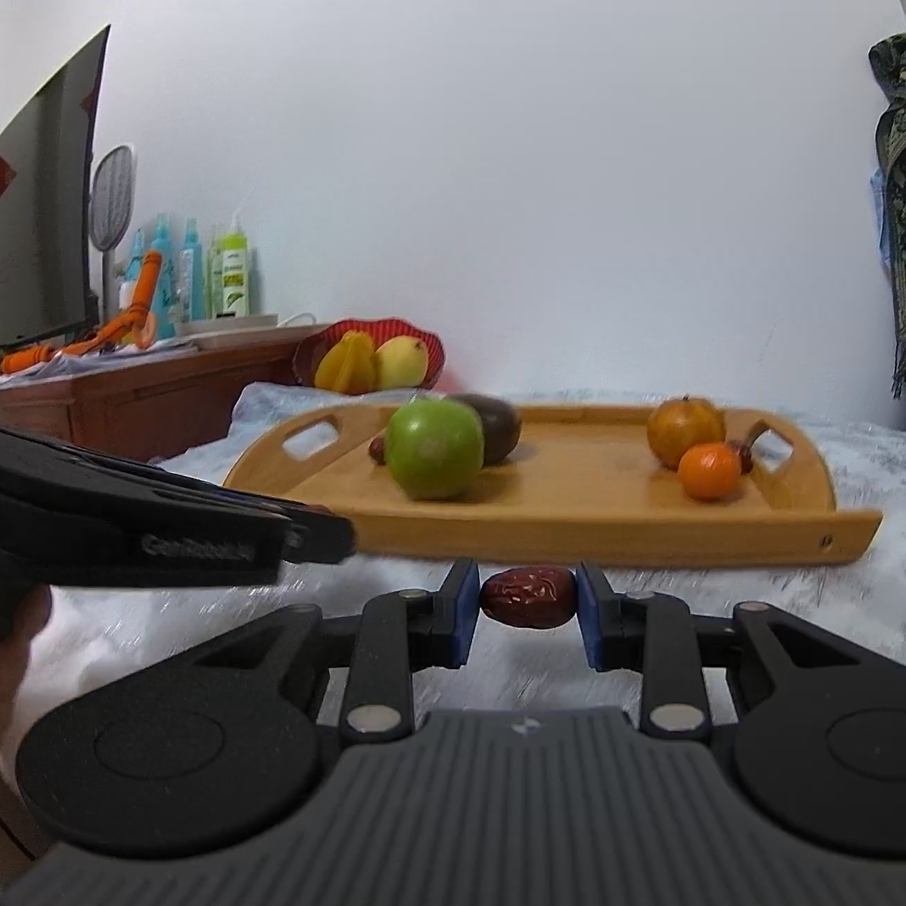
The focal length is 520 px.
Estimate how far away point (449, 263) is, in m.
0.789
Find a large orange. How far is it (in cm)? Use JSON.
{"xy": [709, 470], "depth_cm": 27.3}
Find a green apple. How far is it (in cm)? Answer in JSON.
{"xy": [435, 438], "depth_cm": 26.9}
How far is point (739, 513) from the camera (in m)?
0.219
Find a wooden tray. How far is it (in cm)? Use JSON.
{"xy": [582, 488], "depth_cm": 31.1}
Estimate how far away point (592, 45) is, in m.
0.646
